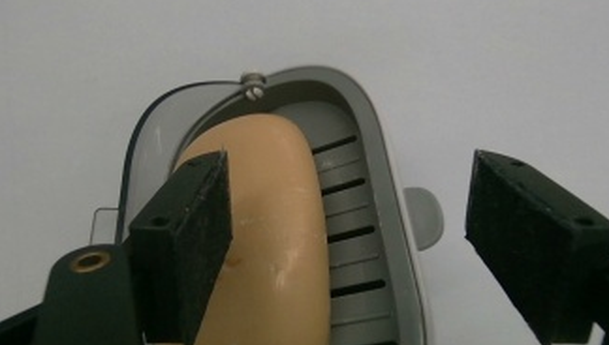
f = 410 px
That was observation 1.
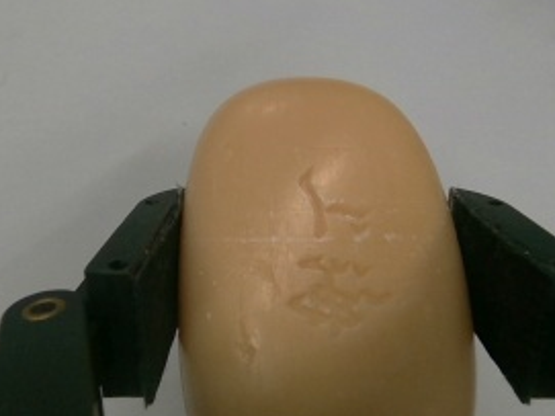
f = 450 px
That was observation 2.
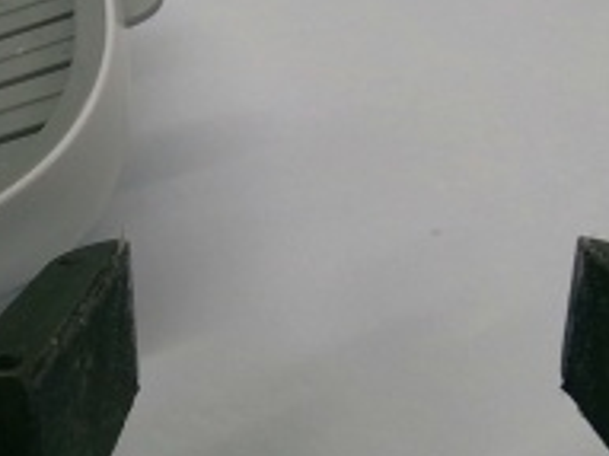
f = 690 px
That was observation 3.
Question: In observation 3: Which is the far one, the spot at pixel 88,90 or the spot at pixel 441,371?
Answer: the spot at pixel 441,371

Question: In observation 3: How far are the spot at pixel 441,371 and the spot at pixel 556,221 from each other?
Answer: 58 mm

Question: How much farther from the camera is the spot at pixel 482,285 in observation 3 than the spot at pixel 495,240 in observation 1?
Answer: 88 mm

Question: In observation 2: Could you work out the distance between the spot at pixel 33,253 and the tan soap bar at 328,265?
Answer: 121 mm

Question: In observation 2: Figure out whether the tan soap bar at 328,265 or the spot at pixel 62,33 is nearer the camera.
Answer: the tan soap bar at 328,265

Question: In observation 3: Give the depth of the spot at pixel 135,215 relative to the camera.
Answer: 179 mm

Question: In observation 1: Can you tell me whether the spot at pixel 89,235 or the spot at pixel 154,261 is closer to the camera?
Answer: the spot at pixel 154,261

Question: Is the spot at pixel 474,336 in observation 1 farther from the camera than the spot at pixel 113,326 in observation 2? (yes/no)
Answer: yes

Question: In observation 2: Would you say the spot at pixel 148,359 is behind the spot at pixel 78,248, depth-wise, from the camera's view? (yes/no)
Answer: no

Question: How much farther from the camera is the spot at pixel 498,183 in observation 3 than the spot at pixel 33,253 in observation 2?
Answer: 42 mm

